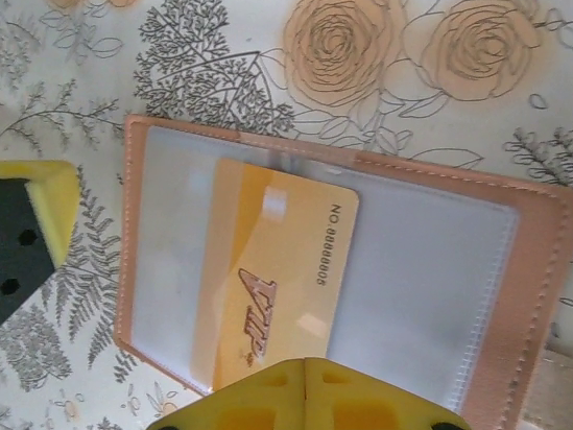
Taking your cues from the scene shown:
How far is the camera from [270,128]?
0.14 m

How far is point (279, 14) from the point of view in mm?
135

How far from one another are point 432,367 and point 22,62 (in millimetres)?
241

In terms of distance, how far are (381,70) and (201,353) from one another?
12.2cm

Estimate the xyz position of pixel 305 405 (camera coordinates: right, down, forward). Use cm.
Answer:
(0.3, 3.2, 6.8)

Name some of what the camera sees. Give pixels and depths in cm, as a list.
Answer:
- card holder (531, 287): 10.1 cm
- half-sleeved credit card (276, 278): 14.1 cm

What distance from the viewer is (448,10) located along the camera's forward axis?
0.356ft

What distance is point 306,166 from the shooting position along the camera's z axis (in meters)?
0.13

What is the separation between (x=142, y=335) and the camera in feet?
0.60

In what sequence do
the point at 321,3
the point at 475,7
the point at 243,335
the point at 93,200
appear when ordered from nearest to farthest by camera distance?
the point at 475,7 < the point at 321,3 < the point at 243,335 < the point at 93,200

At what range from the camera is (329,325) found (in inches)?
5.16

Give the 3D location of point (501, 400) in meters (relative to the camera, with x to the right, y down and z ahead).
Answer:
(0.059, 0.051, 0.107)

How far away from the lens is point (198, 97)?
156mm

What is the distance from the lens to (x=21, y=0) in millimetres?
212

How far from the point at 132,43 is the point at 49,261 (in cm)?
9.4

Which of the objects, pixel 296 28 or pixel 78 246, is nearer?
pixel 296 28

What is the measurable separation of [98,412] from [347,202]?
17.6 cm

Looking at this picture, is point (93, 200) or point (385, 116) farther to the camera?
point (93, 200)
